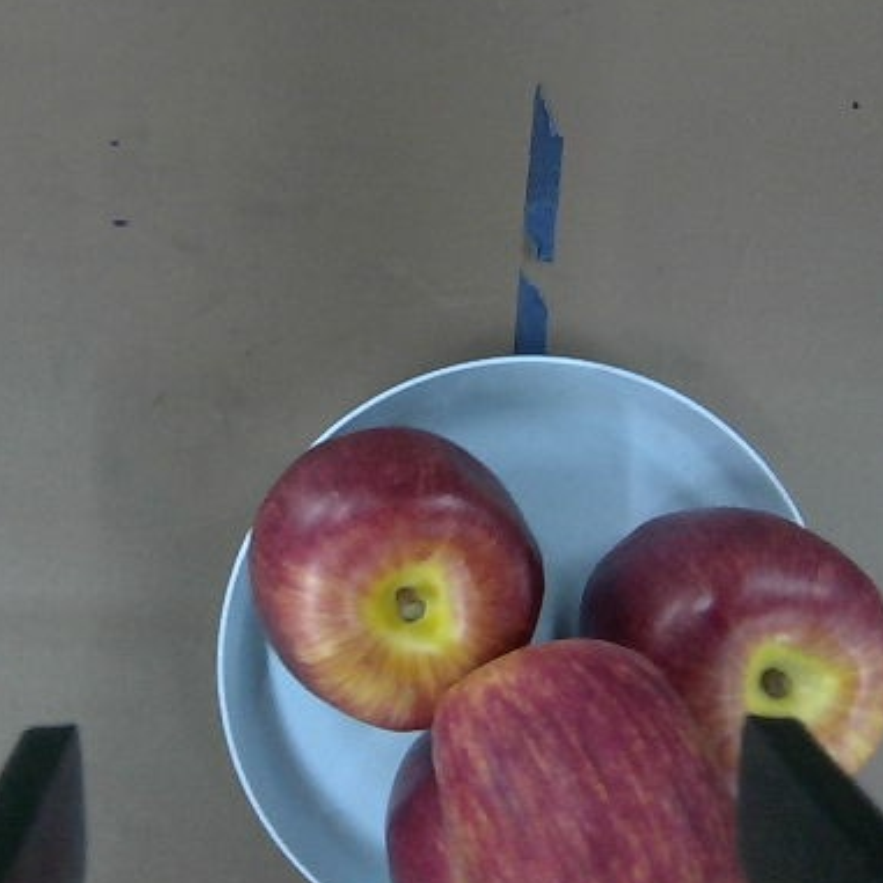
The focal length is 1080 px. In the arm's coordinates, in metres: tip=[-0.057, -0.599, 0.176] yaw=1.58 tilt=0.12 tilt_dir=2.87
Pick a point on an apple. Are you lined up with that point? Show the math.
Apple: at (395, 557)
Going straight down, the gripper lands at: (361, 600)
Error right in the picture ≈ 0.008 m
Error up in the picture ≈ 0.010 m
Picture right, in the arm's axes = (cos(yaw), sin(yaw)) = (cos(1.58), sin(1.58)) = (-0.009, 1.000)
Picture up, in the arm's axes = (-sin(yaw), cos(yaw)) = (-1.000, -0.009)
Move = error right × picture right + error up × picture up = 0.008 × (-0.009, 1.000) + 0.010 × (-1.000, -0.009) = (-0.010, 0.008) m
Goal = tip + move = (-0.057, -0.599) + (-0.010, 0.008) = (-0.067, -0.591) m
Length of the move = √((-0.010)² + 0.008²) = 0.013 m
Lined up (within 0.02 m)? 0.013 < 0.02, so yes
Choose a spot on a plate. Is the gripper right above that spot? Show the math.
Plate: at (594, 446)
Going straight down, the gripper lands at: (361, 600)
Error right in the picture ≈ 0.075 m
Error up in the picture ≈ 0.030 m
Picture right, in the arm's axes = (cos(yaw), sin(yaw)) = (cos(1.58), sin(1.58)) = (-0.009, 1.000)
Picture up, in the arm's axes = (-sin(yaw), cos(yaw)) = (-1.000, -0.009)
Move = error right × picture right + error up × picture up = 0.075 × (-0.009, 1.000) + 0.030 × (-1.000, -0.009) = (-0.031, 0.075) m
Goal = tip + move = (-0.057, -0.599) + (-0.031, 0.075) = (-0.088, -0.524) m
Length of the move = √((-0.031)² + 0.075²) = 0.081 m
Lined up (within 0.02 m)? 0.081 ≥ 0.02, so no
